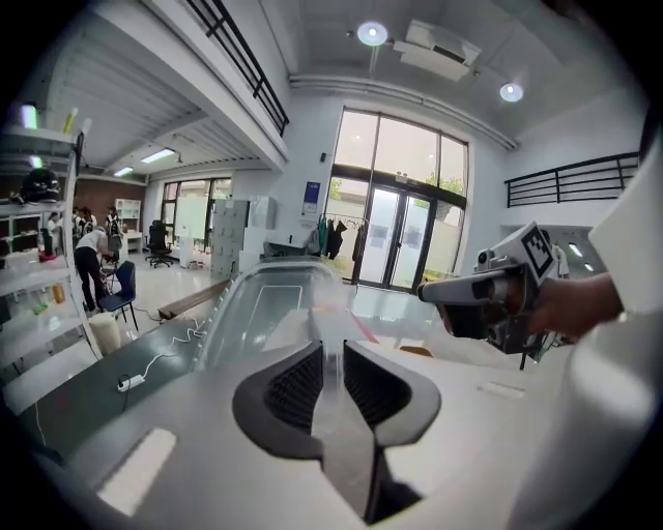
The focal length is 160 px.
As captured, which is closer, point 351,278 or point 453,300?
point 453,300

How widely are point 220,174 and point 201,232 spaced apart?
170.4 centimetres

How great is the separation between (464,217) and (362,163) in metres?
2.902

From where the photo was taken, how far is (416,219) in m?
3.398

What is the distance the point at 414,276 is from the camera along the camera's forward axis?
3615 millimetres

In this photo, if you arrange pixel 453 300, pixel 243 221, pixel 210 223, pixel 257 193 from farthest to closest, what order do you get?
1. pixel 210 223
2. pixel 257 193
3. pixel 243 221
4. pixel 453 300

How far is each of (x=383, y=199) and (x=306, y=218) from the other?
6.155ft

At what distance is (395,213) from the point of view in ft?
11.324

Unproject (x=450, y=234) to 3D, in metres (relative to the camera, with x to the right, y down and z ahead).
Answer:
(2.978, -0.753, 3.317)

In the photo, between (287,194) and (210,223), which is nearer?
(287,194)

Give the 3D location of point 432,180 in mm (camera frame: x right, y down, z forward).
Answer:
(2491, -2063, 3164)

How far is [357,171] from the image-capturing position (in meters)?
3.283

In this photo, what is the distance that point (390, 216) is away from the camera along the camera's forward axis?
348.9 cm

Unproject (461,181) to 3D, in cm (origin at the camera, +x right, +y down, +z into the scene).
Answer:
(339.4, -216.0, 307.1)

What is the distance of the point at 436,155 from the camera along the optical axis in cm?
304.2

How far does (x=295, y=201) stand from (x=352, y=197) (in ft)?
4.275

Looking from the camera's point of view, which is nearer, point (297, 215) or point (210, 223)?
point (297, 215)

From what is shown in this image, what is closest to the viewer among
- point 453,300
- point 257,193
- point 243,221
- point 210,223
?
point 453,300

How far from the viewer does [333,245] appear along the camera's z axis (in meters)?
3.225

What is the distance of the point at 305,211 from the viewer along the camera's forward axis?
10.790ft

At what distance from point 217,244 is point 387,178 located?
4.236m

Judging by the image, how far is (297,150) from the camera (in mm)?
3055

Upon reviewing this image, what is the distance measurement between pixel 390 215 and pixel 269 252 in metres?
2.779
